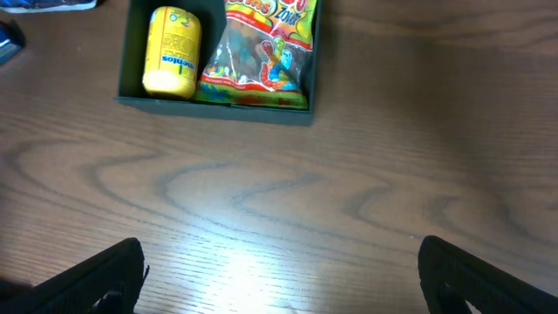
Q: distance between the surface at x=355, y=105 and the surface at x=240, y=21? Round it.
Approximately 0.16 m.
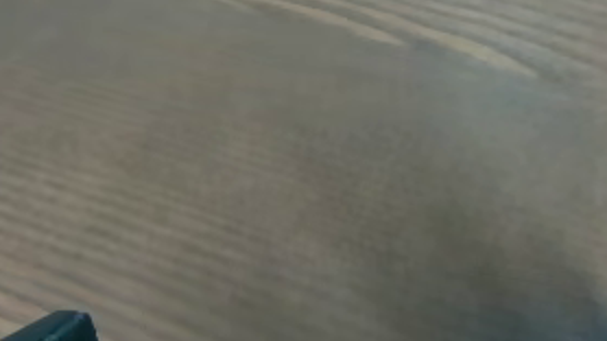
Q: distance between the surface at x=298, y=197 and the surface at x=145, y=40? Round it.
Approximately 0.12 m.
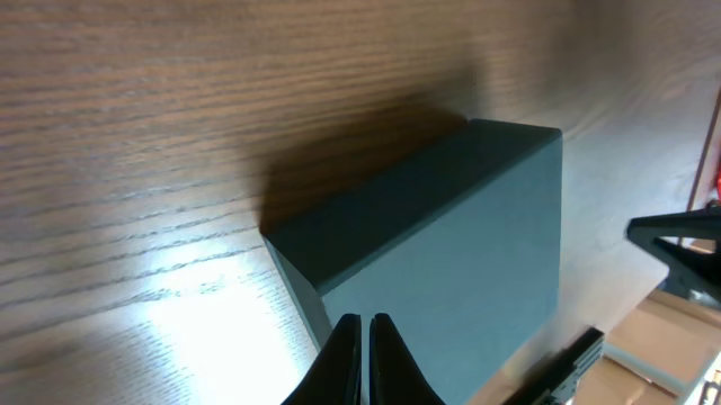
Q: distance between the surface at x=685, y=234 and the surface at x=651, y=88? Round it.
Approximately 0.36 m.
